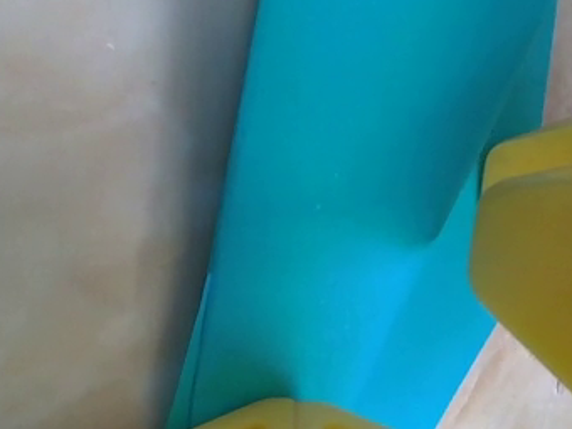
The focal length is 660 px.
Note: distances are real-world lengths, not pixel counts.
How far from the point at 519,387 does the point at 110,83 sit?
5.12 inches

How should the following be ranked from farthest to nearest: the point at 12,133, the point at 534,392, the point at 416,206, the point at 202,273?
the point at 534,392 > the point at 416,206 > the point at 202,273 > the point at 12,133

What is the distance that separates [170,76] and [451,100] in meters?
0.059

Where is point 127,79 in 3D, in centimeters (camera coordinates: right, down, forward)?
(-1.8, -1.5, 7.6)

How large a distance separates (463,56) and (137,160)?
6.8 cm

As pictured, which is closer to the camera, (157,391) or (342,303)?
(157,391)

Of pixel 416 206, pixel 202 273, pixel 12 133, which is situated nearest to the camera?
pixel 12 133

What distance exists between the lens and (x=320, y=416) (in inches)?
3.38

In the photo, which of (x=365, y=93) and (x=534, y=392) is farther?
(x=534, y=392)

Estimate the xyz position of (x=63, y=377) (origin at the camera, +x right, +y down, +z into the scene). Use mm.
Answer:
(-25, 18, 74)

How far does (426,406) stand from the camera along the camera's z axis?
12.9cm

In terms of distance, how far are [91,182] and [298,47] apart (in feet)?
0.118

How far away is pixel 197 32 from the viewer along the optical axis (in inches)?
3.22

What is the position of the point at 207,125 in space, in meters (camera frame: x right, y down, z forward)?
(-0.010, -0.011, 0.085)

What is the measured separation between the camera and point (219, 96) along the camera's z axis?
86 millimetres

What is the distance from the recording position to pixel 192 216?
0.278 ft

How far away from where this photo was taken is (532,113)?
0.143 meters

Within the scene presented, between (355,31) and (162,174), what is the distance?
39mm

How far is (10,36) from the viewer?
0.066 m

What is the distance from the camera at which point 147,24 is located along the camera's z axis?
0.077 meters

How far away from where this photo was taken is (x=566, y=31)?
0.160 meters

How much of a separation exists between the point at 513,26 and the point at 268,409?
0.088m
